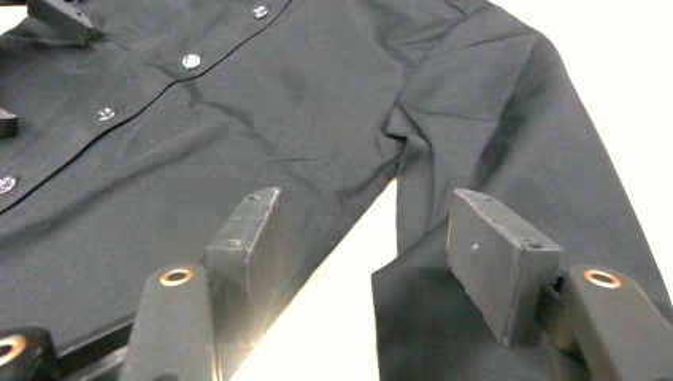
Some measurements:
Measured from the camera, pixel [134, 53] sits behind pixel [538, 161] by one hundred seven millimetres.
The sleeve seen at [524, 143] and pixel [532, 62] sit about eighty-three millimetres from each other.
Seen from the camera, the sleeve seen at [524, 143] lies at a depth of one hundred forty-seven millimetres.
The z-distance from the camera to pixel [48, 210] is one hundred eighty millimetres.
